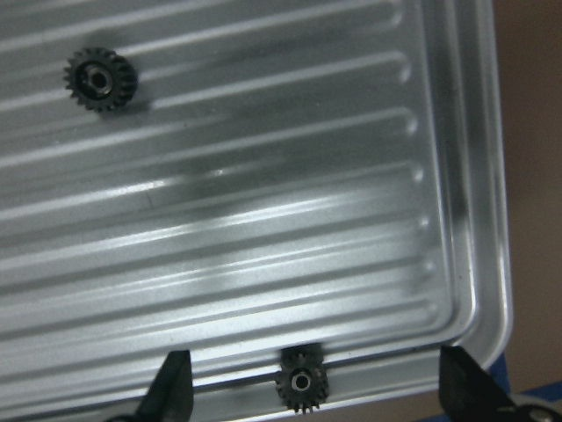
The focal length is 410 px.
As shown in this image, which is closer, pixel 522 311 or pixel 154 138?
pixel 154 138

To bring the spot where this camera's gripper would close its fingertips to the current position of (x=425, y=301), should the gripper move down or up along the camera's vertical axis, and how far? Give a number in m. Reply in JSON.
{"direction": "up", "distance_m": 0.020}

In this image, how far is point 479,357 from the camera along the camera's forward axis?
0.559 feet

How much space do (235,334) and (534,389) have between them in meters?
0.14

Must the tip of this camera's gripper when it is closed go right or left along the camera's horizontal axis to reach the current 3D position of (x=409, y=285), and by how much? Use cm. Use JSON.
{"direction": "right", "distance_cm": 4.1}

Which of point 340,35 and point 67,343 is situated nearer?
point 340,35

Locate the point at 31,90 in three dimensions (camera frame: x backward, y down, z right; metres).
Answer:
(-0.149, -0.043, -0.094)

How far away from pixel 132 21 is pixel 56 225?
0.275 feet

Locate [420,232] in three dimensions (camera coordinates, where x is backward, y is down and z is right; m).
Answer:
(-0.166, 0.010, 0.055)

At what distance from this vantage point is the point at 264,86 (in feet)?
0.49

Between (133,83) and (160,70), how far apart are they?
11 millimetres

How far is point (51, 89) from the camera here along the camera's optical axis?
14.9cm

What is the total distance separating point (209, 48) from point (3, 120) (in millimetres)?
82

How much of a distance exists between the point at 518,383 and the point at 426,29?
6.32 inches

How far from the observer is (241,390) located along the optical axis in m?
0.18

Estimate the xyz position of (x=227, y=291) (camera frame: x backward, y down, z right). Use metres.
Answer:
(-0.170, 0.035, -0.025)

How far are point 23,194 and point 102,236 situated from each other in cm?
3.4

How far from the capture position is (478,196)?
15.9 cm

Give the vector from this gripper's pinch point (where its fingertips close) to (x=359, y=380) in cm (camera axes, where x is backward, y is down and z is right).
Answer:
(-1.6, 1.4, 2.1)

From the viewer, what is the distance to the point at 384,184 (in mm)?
160

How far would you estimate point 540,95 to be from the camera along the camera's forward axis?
15.4cm

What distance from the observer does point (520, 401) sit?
18.5cm

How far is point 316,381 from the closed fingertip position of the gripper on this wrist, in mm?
16

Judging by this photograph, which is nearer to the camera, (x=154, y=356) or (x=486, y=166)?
(x=486, y=166)

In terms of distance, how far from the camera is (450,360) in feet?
0.45
